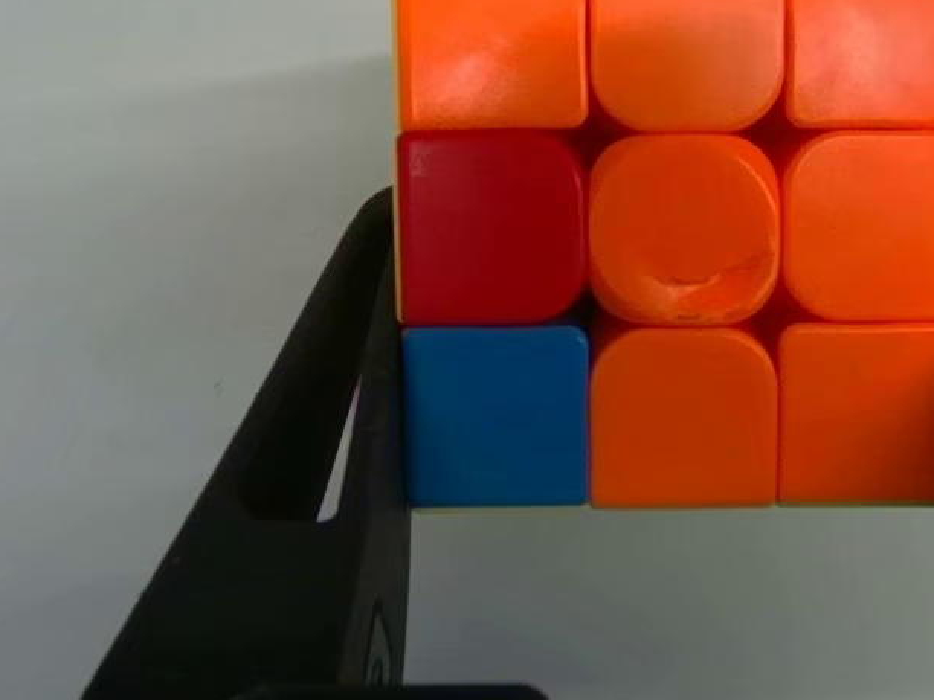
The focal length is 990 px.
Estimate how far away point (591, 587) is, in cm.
17.3
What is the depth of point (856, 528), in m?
0.174
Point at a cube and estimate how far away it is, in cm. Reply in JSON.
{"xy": [495, 378], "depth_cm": 10.4}
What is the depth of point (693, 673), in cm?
17.4
